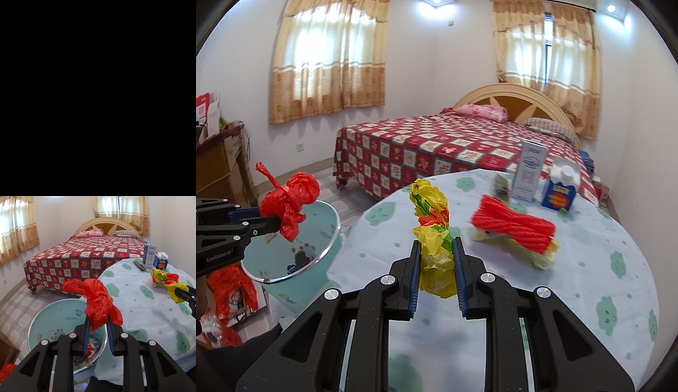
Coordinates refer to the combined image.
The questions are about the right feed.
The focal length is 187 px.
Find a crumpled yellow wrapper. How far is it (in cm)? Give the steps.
Position in the image: (434, 235)
Opposite edges: (418, 240), (451, 236)
Size in the image = sqrt((451 - 418)^2 + (240 - 236)^2) = 33 px
Physical size ≈ 2.1 cm
Distance from the camera = focal length * physical size / size in the image = 187 * 2.1 / 33 = 11.9 cm
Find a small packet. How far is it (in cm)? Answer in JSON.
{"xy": [500, 187], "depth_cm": 39.9}
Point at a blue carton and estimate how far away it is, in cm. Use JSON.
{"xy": [560, 190], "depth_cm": 33.5}
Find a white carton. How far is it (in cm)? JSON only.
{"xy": [530, 174], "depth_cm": 35.9}
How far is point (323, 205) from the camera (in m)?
0.34
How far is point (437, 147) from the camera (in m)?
0.76
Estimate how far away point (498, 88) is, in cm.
217.2
